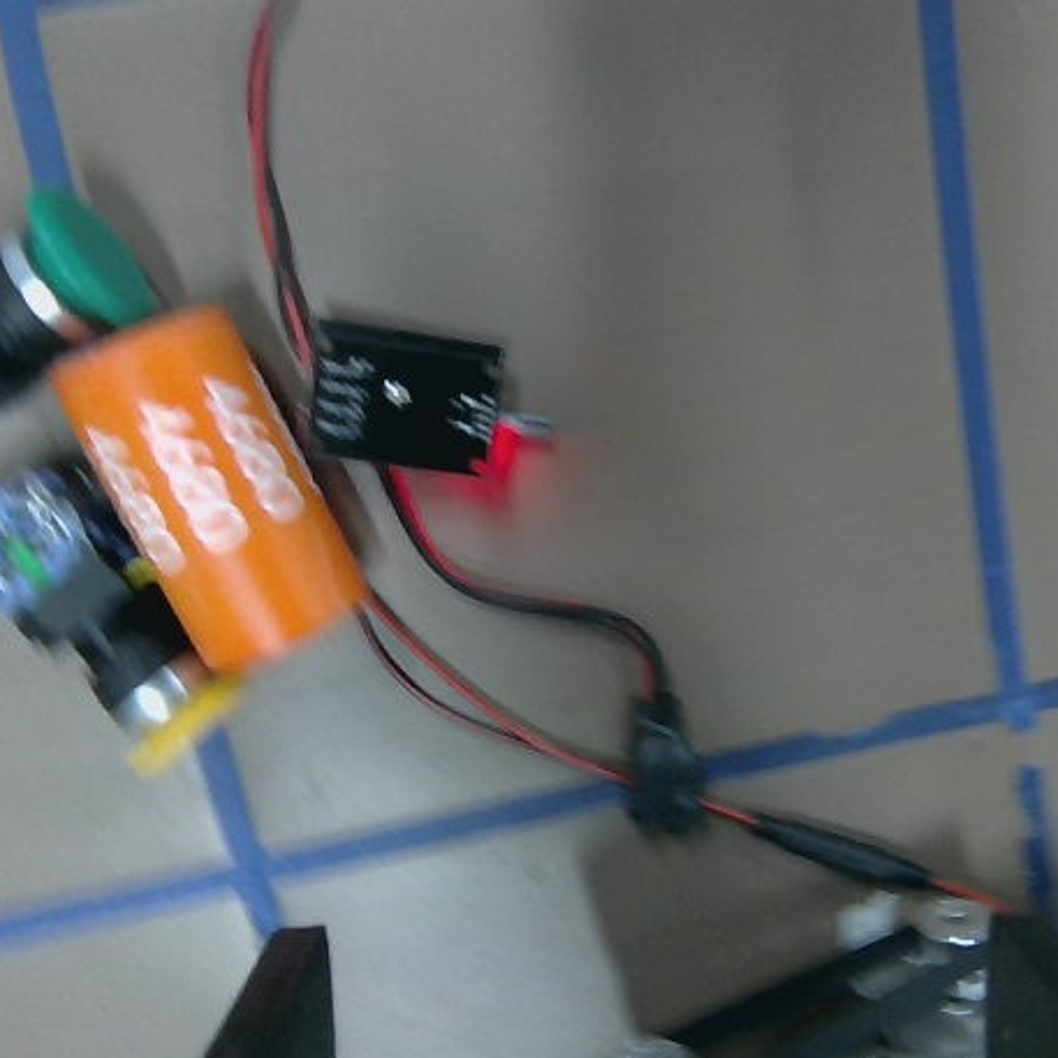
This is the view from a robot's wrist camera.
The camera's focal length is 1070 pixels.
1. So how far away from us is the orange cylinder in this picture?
10.0in
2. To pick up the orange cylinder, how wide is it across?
1.7in
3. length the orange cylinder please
3.3in
